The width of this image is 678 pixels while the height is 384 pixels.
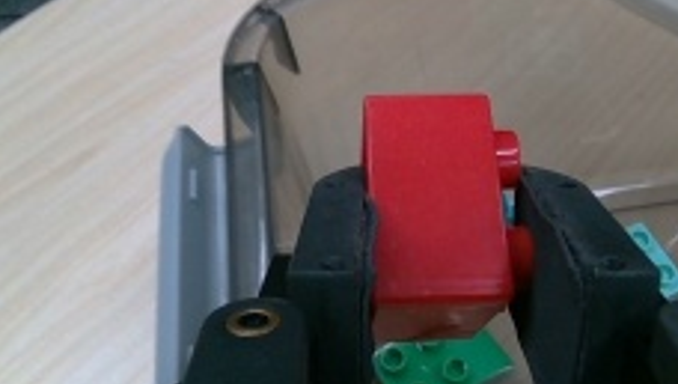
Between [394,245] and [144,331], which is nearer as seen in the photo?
[394,245]

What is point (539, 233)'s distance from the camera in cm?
9.1

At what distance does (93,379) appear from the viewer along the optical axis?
27.3 centimetres

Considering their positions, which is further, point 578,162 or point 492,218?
point 578,162

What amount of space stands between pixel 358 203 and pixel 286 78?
0.359ft

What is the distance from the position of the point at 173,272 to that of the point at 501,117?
0.14 m

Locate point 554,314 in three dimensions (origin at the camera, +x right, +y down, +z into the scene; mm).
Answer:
(29, 16, 84)

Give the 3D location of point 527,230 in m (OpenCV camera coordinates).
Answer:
(0.029, 0.006, 0.098)

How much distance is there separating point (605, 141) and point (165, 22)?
253 millimetres

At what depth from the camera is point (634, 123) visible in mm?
263

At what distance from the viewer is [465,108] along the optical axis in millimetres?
115

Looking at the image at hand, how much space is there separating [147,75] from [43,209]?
0.09 meters

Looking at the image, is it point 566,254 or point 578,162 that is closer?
point 566,254

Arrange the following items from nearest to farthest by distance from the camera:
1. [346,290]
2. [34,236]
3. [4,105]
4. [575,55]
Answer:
[346,290]
[575,55]
[34,236]
[4,105]

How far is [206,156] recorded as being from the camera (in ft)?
0.65

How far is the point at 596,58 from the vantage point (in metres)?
0.23

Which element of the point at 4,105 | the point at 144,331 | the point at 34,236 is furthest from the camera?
the point at 4,105

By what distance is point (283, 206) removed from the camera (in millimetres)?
174

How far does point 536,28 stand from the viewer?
0.22 meters

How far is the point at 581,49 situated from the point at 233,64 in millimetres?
126

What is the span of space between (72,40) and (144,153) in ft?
0.33

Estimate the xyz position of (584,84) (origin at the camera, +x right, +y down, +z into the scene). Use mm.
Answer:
(95, -41, 242)

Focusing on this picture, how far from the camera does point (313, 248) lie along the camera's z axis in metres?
0.08
